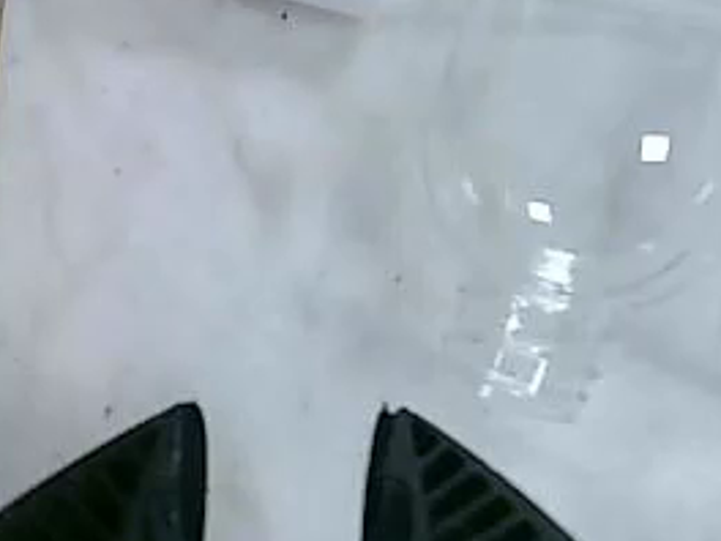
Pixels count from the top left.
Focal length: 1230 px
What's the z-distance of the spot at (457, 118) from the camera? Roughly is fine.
7 inches
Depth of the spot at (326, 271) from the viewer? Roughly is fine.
7 inches
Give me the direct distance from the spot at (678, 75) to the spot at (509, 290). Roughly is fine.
2 inches
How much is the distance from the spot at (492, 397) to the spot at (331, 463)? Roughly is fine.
1 inch
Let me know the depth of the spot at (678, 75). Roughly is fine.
8 inches
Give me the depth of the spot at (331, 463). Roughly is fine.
7 inches
